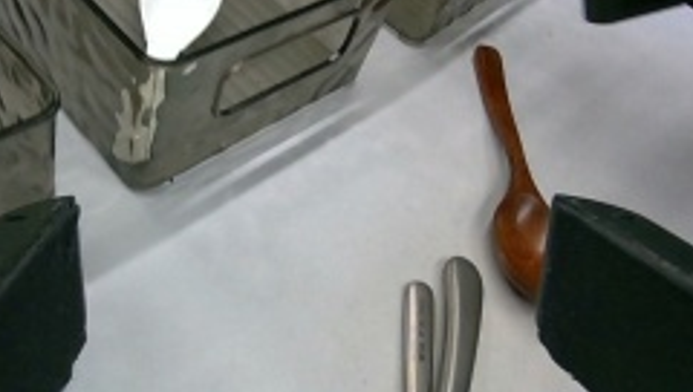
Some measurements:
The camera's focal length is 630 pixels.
Distance from camera to point (365, 185): does it exceed 0.6 m?
no

I want to know how far point (1, 162) is from point (90, 350). Measure in m.
0.078 m

dist point (466, 108) to point (365, 185)? Measure in m.
0.095 m

